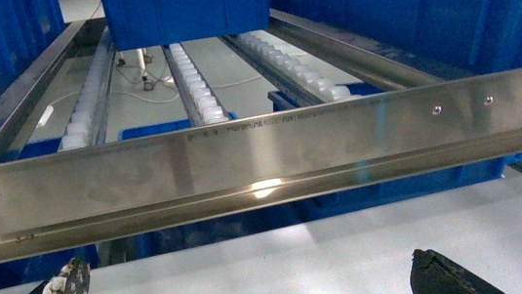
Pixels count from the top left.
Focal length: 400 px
The distance separating the steel shelf rail @ (210, 165) from the fingertips is 25.4 centimetres.
